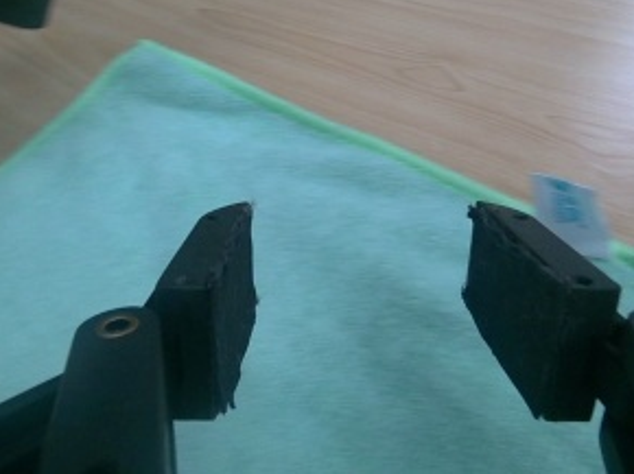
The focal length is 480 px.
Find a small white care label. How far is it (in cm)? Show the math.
Location: (571, 215)
Endpoints: (532, 178), (609, 240)
Apparent size = √((609 − 532)² + (240 − 178)²) = 99 px
Real size ≈ 3.4 cm
Depth = focal length × real size ÷ apparent size = 480 × 3.4 ÷ 99 = 16.5 cm
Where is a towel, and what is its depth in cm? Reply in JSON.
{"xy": [377, 392], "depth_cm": 13.7}
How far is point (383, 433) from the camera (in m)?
0.131
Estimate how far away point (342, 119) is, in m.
0.208
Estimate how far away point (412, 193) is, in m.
0.180
